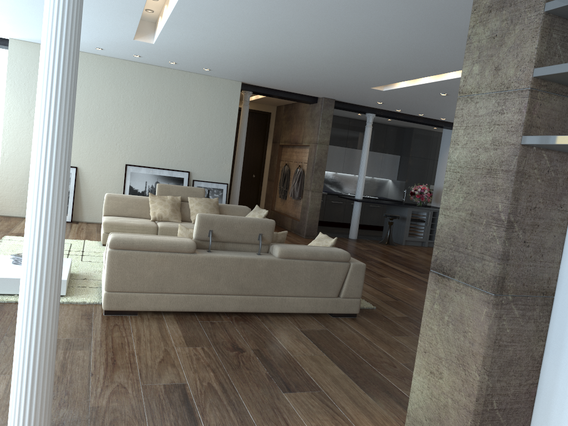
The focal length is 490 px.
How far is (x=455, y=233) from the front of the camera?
2.70m

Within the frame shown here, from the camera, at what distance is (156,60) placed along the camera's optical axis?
28.0 feet

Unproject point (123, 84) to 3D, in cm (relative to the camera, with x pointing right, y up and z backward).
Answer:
(-289, 233, -888)

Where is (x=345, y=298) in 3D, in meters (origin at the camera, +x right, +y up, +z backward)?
(0.64, -0.89, -5.12)

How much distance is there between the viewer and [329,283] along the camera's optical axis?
501 centimetres

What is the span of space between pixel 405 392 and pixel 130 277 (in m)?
2.47

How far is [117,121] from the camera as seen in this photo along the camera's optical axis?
351 inches

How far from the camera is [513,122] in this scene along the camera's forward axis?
7.84ft

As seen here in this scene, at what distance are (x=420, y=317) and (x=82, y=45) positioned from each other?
22.0ft

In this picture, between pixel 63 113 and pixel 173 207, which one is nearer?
pixel 63 113

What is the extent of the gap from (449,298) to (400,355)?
1725mm

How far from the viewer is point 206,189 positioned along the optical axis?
962cm

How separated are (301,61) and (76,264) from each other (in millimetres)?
4085

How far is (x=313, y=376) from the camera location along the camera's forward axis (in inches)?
141

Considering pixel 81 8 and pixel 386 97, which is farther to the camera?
pixel 386 97

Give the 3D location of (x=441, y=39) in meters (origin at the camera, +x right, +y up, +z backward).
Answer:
(1.63, 1.80, -5.10)

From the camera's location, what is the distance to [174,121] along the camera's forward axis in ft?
30.4

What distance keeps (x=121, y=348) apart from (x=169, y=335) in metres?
0.46

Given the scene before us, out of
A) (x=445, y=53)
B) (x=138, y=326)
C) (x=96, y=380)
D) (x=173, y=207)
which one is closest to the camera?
(x=96, y=380)

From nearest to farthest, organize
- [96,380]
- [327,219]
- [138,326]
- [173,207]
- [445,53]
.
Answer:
[96,380] < [138,326] < [445,53] < [173,207] < [327,219]

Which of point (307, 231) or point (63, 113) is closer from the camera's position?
point (63, 113)

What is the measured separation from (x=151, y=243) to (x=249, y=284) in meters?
1.01

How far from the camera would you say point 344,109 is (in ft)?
36.1
